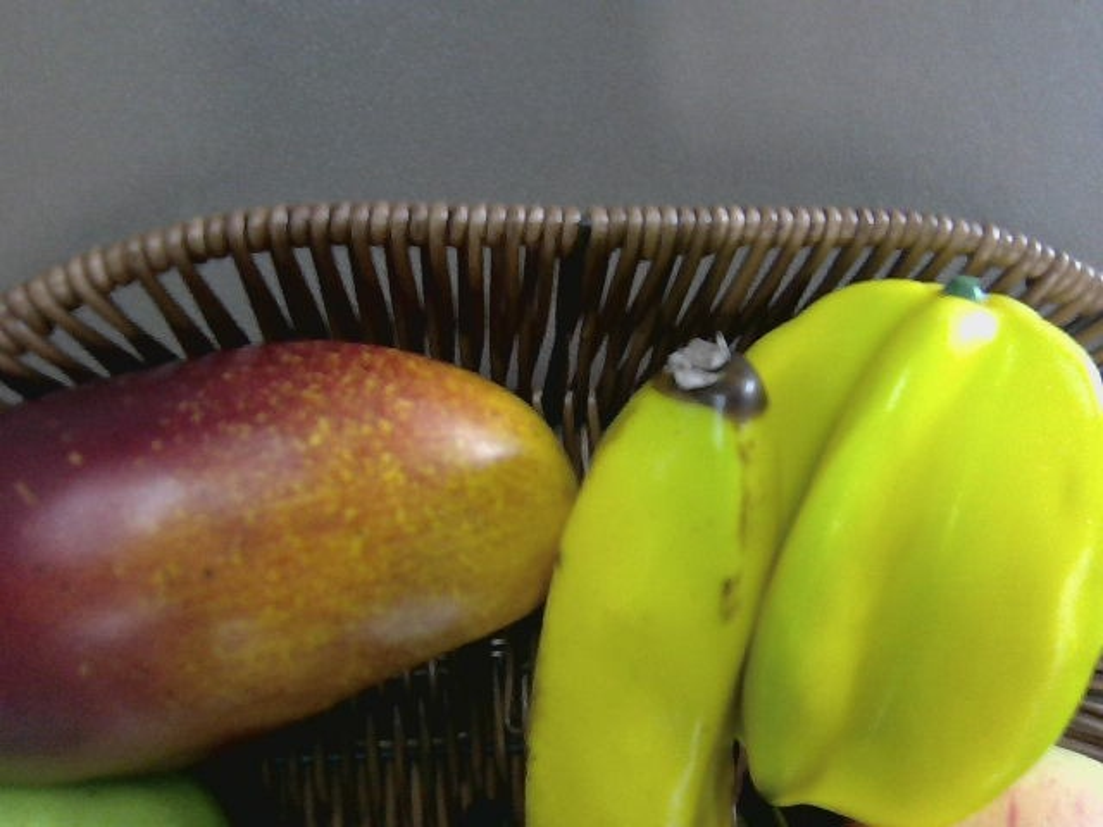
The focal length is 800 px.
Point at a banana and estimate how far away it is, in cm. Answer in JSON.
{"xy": [673, 526], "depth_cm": 11.1}
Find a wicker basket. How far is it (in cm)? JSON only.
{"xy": [564, 302], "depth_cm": 15.3}
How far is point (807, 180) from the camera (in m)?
0.190
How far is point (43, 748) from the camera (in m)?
0.111
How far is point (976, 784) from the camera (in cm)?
10.3
